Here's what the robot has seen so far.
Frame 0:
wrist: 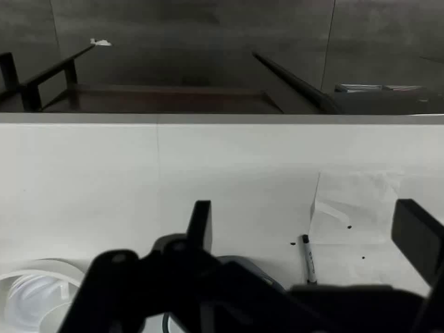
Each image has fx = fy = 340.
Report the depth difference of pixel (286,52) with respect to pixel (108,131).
Roughly 88.1 centimeters farther from the camera.
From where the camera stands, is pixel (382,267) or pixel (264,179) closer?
It looks like pixel (264,179) is nearer.
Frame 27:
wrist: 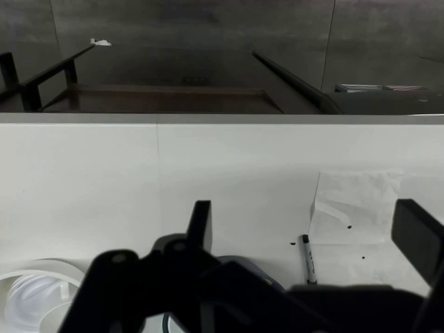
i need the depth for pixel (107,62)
I'd estimate 124.1 centimeters.
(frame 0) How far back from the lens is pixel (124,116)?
It's roughly 39.9 centimeters from the lens.
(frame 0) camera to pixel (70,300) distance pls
I'd say 41.3 centimeters.
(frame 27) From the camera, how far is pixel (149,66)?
It's about 125.5 centimeters away.
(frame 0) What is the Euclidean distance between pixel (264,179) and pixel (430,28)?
My estimate is 124.9 centimeters.
